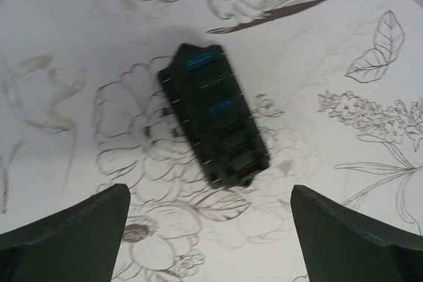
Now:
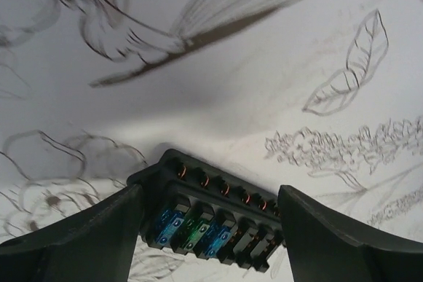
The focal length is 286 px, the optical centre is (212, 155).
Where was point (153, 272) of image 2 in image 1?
[224, 209]
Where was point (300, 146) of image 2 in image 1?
[346, 107]
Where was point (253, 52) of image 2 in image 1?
[307, 27]
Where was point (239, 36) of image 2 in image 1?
[298, 15]
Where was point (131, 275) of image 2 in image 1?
[205, 207]
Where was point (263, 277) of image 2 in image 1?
hidden
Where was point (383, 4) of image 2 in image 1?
[393, 6]
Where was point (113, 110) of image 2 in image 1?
hidden
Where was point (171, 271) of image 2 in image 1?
[239, 214]
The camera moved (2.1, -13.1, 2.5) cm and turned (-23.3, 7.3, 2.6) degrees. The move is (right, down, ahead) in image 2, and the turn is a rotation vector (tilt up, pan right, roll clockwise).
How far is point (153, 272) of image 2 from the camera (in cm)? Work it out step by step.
In image 1: (224, 209)
Lens distortion: small
Without the rotation = (224, 209) rotated by (23.3, -7.3, -2.6) degrees = (187, 91)
Shift in y = 91 − 272 = -181 px
Pixels from centre = 91 − 155 = -64 px
Depth = (focal length × move down − pixels from centre × move ahead) ÷ shift = (286 × (-13.1) − (-64) × 2.5) ÷ (-181) = (-3746.6 − (-160)) ÷ (-181) = -3586.6 ÷ (-181) = 19.8 cm
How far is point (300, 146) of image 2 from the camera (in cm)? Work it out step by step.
In image 1: (346, 107)
Lens distortion: small
Without the rotation = (346, 107) rotated by (23.3, -7.3, -2.6) degrees = (317, -29)
Shift in y = -29 − 146 = -175 px
Pixels from centre = -29 − 155 = -184 px
Depth = (focal length × move down − pixels from centre × move ahead) ÷ shift = (286 × (-13.1) − (-184) × 2.5) ÷ (-175) = (-3746.6 − (-460)) ÷ (-175) = -3286.6 ÷ (-175) = 18.8 cm
